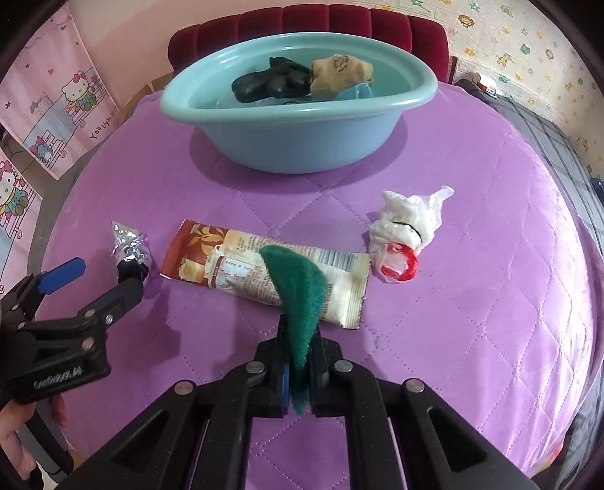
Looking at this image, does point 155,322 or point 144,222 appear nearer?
point 155,322

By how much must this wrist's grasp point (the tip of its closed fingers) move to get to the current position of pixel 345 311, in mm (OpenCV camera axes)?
(30, -3, 18)

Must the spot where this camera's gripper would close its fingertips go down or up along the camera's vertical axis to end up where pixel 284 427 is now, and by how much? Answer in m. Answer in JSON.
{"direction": "down", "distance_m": 0.077}

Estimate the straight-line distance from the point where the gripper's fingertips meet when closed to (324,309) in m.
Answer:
0.02

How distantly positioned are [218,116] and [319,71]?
0.400 feet

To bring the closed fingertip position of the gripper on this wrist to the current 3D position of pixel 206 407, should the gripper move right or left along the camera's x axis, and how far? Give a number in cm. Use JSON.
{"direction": "left", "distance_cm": 3.1}

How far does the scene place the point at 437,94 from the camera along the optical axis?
26.0 centimetres

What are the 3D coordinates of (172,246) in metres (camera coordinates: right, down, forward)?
(-0.106, -0.012, 0.177)

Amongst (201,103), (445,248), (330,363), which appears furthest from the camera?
(201,103)

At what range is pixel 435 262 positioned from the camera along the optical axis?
0.16 metres

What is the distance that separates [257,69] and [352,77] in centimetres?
16.9

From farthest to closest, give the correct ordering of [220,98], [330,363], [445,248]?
[220,98], [445,248], [330,363]

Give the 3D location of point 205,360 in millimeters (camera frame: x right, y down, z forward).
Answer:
(-68, 73, 150)

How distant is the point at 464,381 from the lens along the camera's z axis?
0.12 metres

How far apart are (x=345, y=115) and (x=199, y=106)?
0.603 feet

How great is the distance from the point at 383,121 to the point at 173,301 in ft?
0.72

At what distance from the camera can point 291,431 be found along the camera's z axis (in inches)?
4.97

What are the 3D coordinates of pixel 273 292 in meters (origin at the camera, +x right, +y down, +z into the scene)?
(-0.016, 0.020, 0.152)

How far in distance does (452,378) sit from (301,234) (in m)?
0.16

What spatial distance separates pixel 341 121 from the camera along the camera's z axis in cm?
12.5

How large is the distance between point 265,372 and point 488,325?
0.558ft

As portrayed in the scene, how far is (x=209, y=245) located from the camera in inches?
6.65

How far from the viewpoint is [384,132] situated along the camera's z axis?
6.54 inches

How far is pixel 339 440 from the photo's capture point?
0.12 m

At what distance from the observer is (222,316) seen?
0.530 ft

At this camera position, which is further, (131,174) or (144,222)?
(131,174)

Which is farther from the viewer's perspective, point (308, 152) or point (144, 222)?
point (144, 222)
